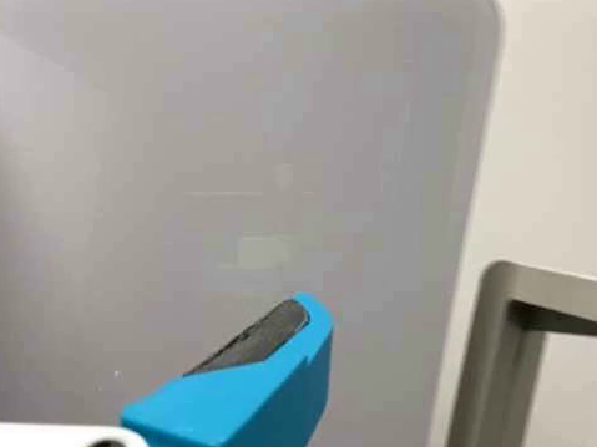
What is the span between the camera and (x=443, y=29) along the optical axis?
28.9cm

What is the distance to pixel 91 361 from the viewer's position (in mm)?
308

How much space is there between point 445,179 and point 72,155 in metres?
0.20

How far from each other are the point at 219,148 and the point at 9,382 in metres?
0.18

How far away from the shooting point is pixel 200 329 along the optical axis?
30.3 cm

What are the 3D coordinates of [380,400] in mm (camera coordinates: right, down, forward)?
(44, 95, 299)

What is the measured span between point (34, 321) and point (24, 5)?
17.0 centimetres

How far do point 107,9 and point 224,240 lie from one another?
5.35 inches

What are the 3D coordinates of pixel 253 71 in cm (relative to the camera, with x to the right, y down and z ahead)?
(-2.3, -7.9, 29.8)

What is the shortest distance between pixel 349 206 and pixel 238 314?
0.273 feet

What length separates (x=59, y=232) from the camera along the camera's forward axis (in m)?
0.31

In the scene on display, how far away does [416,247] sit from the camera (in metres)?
0.29

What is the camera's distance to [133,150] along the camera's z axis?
0.30m

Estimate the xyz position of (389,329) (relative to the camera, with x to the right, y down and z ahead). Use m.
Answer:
(0.048, 0.056, 0.296)

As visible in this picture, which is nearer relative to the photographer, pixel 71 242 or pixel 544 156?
pixel 71 242

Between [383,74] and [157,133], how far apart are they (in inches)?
4.81

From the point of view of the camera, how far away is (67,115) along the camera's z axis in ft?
1.00

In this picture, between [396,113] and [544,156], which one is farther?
[544,156]

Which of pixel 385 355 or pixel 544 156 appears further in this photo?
pixel 544 156

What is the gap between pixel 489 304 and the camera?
0.32m

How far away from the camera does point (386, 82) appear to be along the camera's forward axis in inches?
11.48
